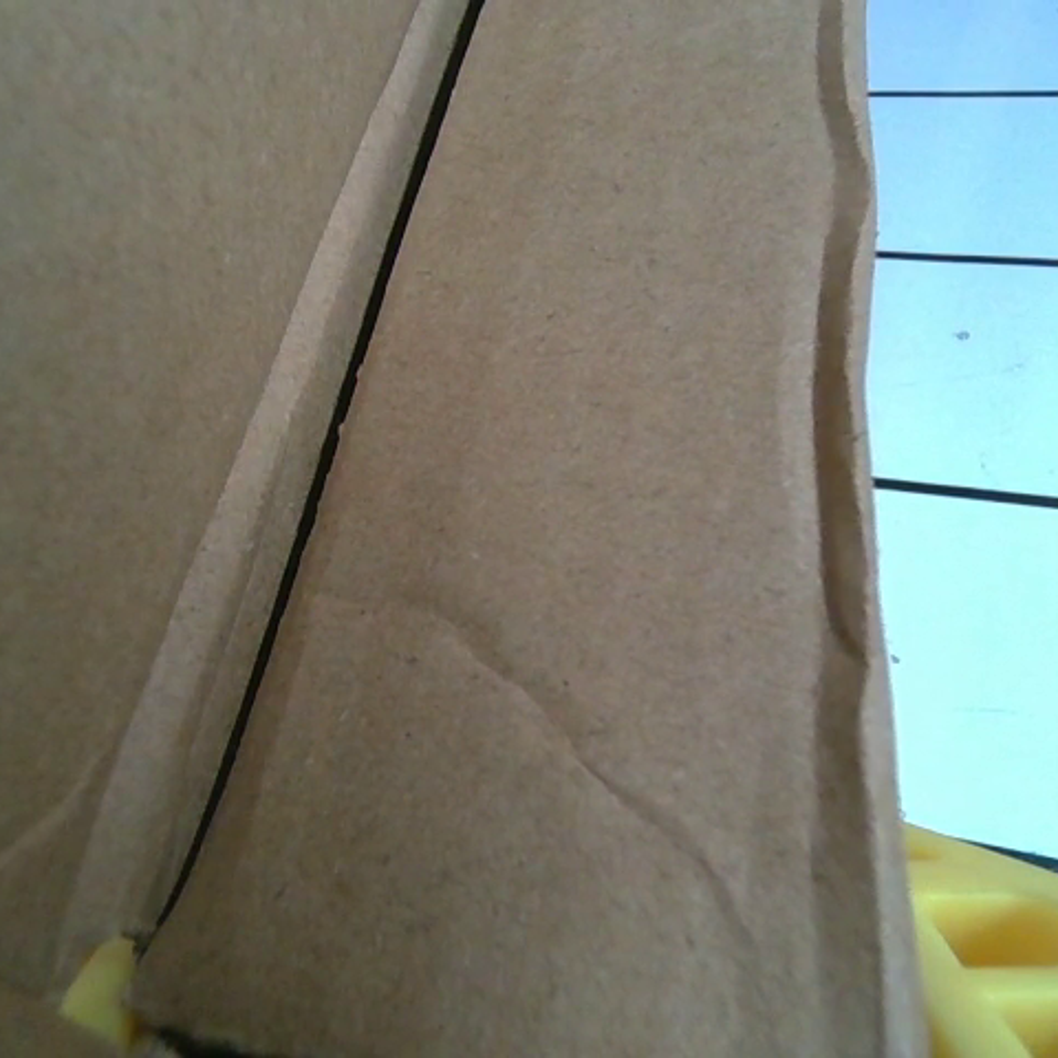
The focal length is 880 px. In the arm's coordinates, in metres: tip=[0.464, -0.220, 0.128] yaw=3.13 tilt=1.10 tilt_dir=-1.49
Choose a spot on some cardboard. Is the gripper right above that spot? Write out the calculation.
Cardboard: pixel (558, 799)
Going straight down, the gripper lands at: (535, 851)
Error right in the image ~ 0.007 m
Error up in the image ~ -0.008 m, after correcting for the viewing angle (in raw pixels, the point is above the landing spot)
Image right, in the arm's axes = (cos(yaw), sin(yaw)) = (cos(3.13), sin(3.13)) = (-1.000, 0.012)
Image up, in the arm's axes = (-sin(yaw), cos(yaw)) = (-0.012, -1.000)
Move = error right * image right + error up * image up = 0.007 * (-1.000, 0.012) + (-0.008) * (-0.012, -1.000) = (-0.007, 0.008) m
Target = tip + move = (0.464, -0.220) + (-0.007, 0.008) = (0.457, -0.212) m
Length of the move = sqrt((-0.007)**2 + 0.008**2) = 0.011 m
Lined up (within 0.02 m)? 0.011 < 0.02, so yes
